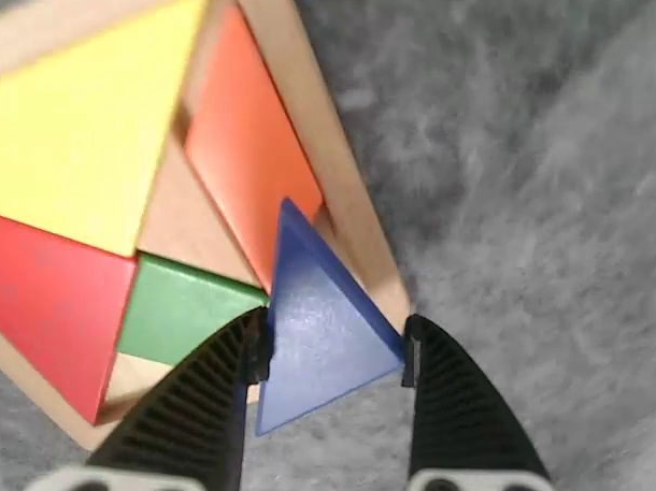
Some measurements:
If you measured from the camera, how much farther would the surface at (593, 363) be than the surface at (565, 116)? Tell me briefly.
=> Roughly 4.2 centimeters.
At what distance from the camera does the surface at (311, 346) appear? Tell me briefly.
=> Its depth is about 11.9 centimeters.
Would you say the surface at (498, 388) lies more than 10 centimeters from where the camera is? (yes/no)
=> Yes
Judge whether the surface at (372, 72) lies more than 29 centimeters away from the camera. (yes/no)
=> No
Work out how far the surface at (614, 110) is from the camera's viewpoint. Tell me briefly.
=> Around 12.4 centimeters.
